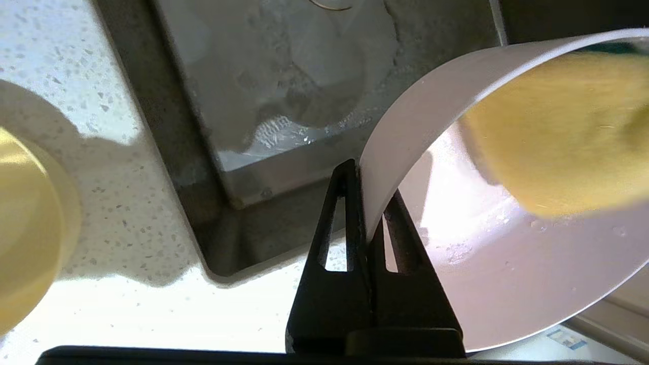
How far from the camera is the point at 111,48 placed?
21.3cm

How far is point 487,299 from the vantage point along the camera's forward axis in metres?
0.162

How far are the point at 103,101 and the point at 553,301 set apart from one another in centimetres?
28.1

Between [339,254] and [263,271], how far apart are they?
2.34 inches

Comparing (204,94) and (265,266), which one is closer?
(265,266)

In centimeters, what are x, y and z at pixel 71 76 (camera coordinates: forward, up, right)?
(20.7, 7.1, -16.2)

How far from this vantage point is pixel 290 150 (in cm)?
45.1

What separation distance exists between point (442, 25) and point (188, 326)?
1.626ft

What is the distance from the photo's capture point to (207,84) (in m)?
0.412

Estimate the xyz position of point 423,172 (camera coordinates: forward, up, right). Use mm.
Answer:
(159, 7, 47)

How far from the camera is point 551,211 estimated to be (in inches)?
6.34

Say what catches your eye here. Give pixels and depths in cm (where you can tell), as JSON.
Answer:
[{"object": "wall", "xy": [369, 185]}, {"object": "pink bowl", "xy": [506, 263], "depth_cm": 16.8}]

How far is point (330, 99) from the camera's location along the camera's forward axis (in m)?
0.456

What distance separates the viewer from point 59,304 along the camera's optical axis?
213 millimetres

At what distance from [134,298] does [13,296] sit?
0.210 feet

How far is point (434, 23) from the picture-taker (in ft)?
1.560

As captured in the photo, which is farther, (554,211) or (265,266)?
(265,266)
